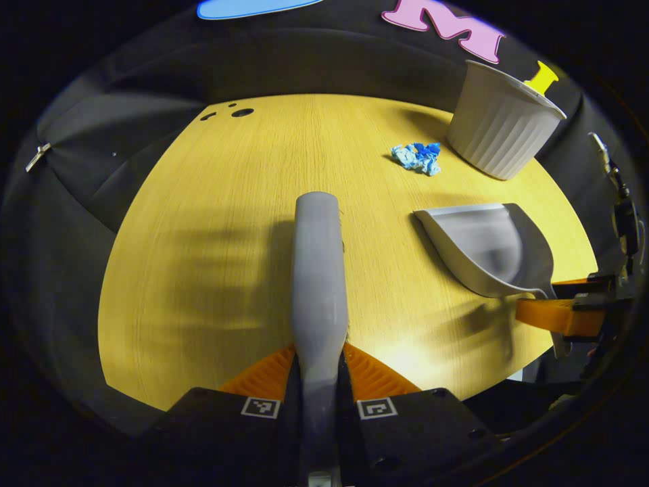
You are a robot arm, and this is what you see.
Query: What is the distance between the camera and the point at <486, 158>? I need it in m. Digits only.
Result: 0.299
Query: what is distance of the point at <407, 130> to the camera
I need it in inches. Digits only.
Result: 15.2
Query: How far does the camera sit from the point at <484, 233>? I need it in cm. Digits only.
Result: 23.5
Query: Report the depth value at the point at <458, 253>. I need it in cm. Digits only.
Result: 19.7
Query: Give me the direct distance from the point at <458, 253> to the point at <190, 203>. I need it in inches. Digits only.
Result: 13.2
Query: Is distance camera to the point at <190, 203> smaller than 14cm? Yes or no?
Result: No.
